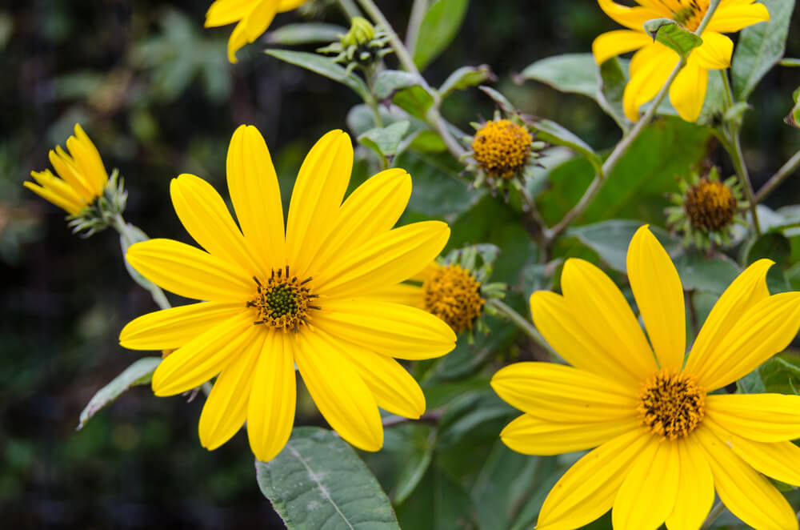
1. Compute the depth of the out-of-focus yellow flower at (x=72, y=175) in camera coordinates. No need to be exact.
26 centimeters
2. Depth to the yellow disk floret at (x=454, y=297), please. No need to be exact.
26 centimeters
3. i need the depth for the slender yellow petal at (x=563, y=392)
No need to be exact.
24 centimeters
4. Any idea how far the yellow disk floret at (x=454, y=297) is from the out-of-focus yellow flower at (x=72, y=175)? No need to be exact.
9 centimeters
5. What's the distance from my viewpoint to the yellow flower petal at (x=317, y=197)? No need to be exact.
24 centimeters
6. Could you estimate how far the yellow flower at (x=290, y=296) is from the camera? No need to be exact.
25 centimeters
